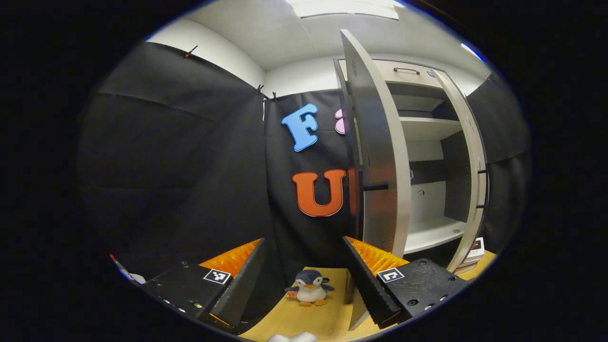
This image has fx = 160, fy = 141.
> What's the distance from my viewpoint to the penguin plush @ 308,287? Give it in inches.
Around 17.6 inches
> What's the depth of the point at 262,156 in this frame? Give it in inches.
Around 39.5 inches
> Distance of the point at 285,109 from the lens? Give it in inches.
Around 42.4 inches
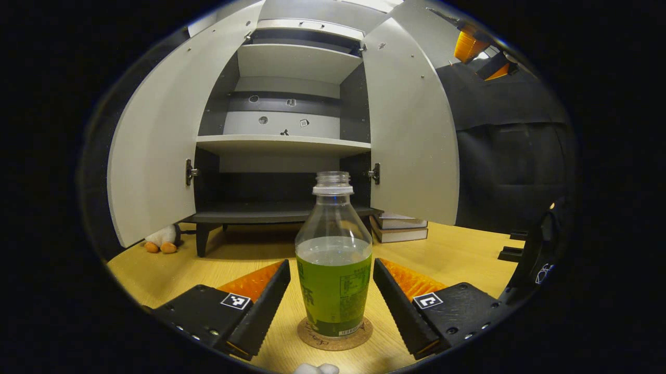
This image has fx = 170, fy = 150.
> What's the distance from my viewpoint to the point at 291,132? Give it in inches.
Around 24.5 inches
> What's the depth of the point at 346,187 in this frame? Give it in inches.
Around 5.2 inches
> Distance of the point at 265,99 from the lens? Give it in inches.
Around 21.9 inches
